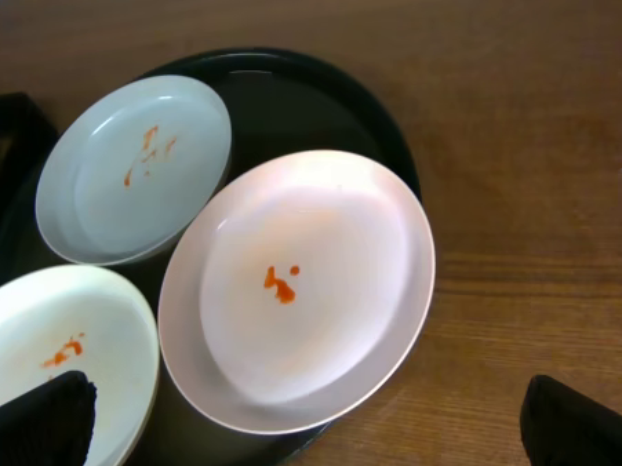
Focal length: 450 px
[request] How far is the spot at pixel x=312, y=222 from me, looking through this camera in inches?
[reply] Around 12.1 inches
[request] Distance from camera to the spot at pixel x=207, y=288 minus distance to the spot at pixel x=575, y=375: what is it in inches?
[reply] Around 2.8 inches
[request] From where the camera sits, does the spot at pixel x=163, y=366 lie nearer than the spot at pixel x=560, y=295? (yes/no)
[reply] No
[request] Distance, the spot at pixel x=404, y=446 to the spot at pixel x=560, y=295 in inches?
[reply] Around 4.9 inches
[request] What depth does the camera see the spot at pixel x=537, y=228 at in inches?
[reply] Around 11.2 inches
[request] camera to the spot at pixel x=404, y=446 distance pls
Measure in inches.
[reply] Around 9.8 inches
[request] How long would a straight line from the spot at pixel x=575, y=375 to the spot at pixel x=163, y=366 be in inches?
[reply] Around 10.1 inches
